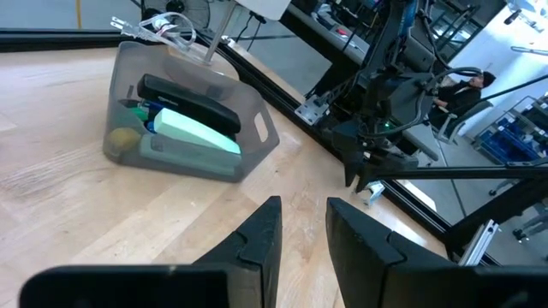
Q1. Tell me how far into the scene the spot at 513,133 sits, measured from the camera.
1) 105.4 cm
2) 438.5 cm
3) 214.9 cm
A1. 2

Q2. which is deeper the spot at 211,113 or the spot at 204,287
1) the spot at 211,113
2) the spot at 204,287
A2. 1

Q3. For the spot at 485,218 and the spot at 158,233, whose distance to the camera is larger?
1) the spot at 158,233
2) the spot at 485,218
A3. 2

